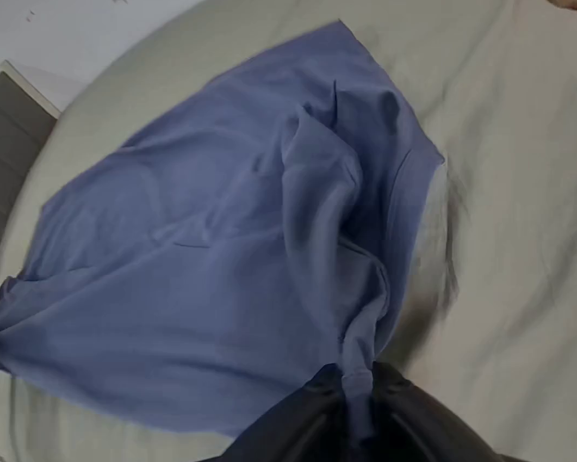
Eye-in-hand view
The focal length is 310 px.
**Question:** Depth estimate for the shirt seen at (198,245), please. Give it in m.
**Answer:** 0.251

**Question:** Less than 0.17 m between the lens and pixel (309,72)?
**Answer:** Nope

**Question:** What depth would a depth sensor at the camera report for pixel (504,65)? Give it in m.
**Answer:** 0.198

